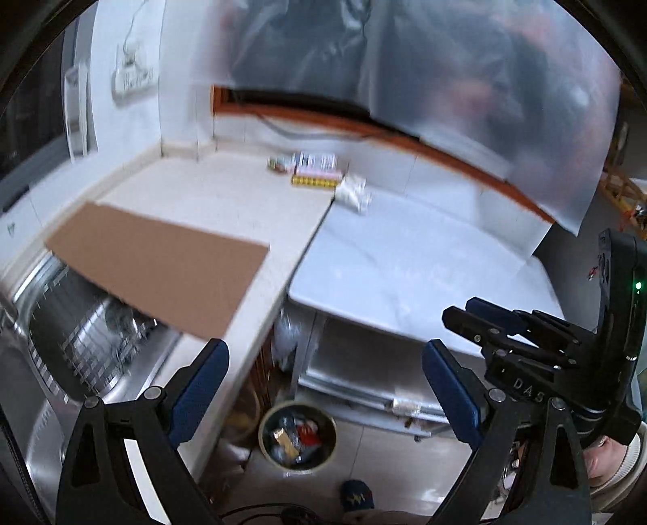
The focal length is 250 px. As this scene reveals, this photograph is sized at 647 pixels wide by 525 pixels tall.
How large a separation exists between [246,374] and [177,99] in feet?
2.23

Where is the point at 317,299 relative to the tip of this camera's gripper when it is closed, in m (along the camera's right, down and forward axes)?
(-0.007, -0.001, 0.194)

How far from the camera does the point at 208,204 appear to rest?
16.90 inches

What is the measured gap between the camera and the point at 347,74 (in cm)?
37.7

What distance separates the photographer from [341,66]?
366mm

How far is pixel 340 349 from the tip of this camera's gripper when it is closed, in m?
0.38

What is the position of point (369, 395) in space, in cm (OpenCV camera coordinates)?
(11.6, 30.2, 55.3)

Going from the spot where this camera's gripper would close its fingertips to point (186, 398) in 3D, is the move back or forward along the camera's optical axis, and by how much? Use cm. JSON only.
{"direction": "back", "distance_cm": 6.1}

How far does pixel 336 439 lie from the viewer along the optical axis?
2.025 feet

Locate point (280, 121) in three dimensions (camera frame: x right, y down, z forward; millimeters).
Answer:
(-104, -374, 527)

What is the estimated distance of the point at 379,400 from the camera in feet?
1.83

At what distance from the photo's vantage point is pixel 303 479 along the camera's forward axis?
26.39 inches

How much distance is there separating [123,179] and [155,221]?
300 millimetres

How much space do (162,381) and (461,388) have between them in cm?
27.0

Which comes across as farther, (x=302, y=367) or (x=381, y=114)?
(x=302, y=367)

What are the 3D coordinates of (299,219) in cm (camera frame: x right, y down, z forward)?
(-4.1, -9.4, 43.3)

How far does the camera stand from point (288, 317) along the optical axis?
1.283 ft

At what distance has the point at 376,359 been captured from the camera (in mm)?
489

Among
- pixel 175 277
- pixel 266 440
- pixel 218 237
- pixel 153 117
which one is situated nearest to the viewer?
pixel 175 277

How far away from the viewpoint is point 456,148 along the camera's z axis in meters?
0.40

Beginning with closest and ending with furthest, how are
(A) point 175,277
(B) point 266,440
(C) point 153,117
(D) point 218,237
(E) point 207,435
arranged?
1. (E) point 207,435
2. (A) point 175,277
3. (D) point 218,237
4. (C) point 153,117
5. (B) point 266,440

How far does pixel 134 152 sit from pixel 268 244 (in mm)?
527

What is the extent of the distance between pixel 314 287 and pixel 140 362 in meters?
0.25

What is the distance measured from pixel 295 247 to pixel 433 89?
1.270 feet

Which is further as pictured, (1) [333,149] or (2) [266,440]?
(2) [266,440]

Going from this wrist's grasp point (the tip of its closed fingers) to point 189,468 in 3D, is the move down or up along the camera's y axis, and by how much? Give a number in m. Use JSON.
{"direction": "down", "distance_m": 0.150}

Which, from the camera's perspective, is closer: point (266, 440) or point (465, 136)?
point (465, 136)
